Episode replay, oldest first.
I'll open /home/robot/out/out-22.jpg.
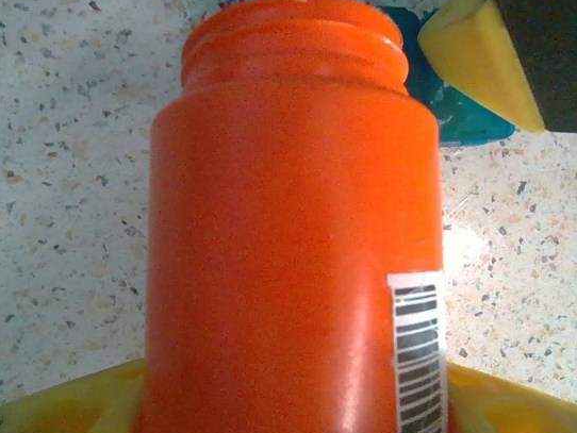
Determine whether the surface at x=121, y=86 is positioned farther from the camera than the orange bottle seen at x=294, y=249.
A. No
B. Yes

B. Yes

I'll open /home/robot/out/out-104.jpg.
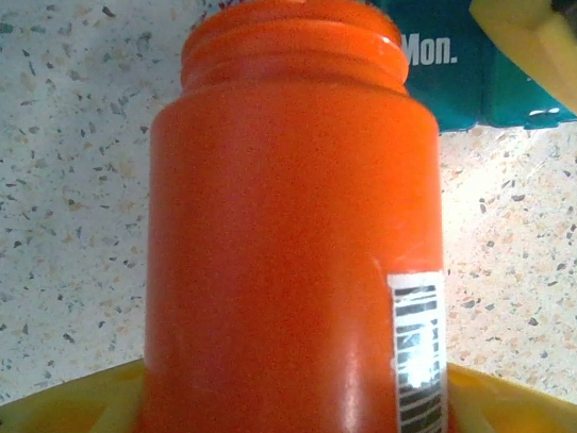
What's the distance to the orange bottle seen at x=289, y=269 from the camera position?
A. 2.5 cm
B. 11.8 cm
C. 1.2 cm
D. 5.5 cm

D. 5.5 cm

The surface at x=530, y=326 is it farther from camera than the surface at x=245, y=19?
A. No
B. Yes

B. Yes

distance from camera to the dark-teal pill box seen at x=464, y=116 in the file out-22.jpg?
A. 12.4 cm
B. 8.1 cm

A. 12.4 cm

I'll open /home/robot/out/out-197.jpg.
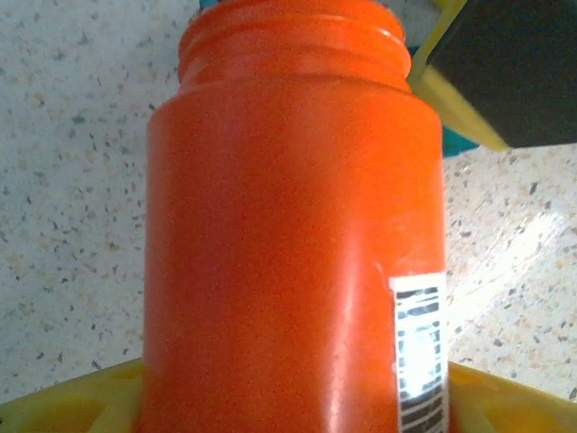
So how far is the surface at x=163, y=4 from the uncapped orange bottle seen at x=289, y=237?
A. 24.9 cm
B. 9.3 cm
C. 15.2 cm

C. 15.2 cm

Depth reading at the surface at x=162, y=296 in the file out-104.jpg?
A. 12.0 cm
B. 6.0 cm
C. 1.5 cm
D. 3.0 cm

B. 6.0 cm

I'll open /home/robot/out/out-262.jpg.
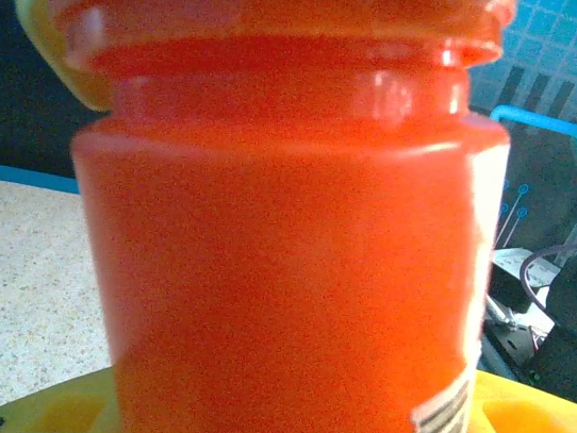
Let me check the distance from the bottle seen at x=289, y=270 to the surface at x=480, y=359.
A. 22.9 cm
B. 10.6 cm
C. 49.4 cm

C. 49.4 cm

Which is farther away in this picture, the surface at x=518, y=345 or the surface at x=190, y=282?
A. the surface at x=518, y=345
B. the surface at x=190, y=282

A. the surface at x=518, y=345

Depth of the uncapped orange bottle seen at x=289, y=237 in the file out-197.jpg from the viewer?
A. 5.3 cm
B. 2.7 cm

A. 5.3 cm

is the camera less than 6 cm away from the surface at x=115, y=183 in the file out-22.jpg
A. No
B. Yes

A. No

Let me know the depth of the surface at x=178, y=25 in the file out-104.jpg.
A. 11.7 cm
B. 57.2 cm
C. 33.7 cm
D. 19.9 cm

A. 11.7 cm

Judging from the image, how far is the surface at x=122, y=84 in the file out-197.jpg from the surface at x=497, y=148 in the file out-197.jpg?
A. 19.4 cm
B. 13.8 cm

B. 13.8 cm

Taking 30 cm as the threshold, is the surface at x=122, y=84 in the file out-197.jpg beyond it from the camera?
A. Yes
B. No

B. No

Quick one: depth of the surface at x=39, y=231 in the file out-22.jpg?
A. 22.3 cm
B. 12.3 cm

B. 12.3 cm

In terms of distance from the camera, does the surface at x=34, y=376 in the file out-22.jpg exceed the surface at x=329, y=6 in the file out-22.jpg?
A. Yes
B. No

A. Yes

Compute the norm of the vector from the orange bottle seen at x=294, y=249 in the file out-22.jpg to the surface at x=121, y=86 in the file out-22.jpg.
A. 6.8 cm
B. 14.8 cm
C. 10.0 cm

C. 10.0 cm

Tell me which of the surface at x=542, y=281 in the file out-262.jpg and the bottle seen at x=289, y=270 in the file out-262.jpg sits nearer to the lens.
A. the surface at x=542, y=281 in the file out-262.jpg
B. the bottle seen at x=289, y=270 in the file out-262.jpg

B. the bottle seen at x=289, y=270 in the file out-262.jpg

